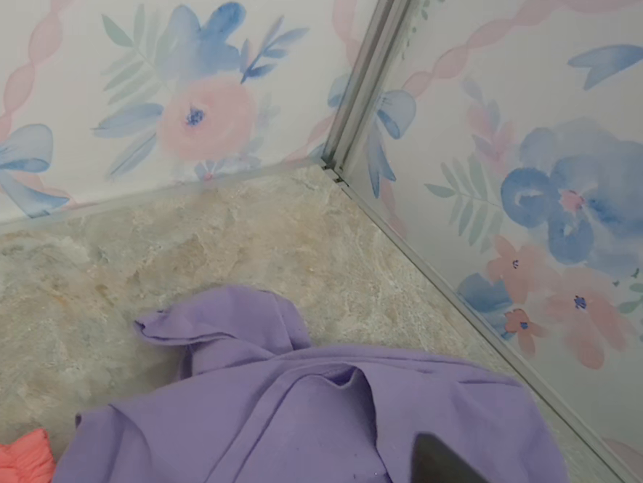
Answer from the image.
Q: From the camera, how far is point (596, 232)?
A: Point (596, 232) sits 58.6cm from the camera.
Q: From the camera, how far is point (314, 305)?
A: Point (314, 305) sits 56.1cm from the camera.
Q: From the camera, how far is point (545, 411)?
A: Point (545, 411) sits 57.4cm from the camera.
Q: From the camera, how far is point (317, 302)?
A: Point (317, 302) sits 56.4cm from the camera.
Q: From the camera, how far is point (158, 39)?
A: Point (158, 39) sits 48.1cm from the camera.
Q: From the camera, how far is point (248, 249)?
A: Point (248, 249) sits 58.1cm from the camera.
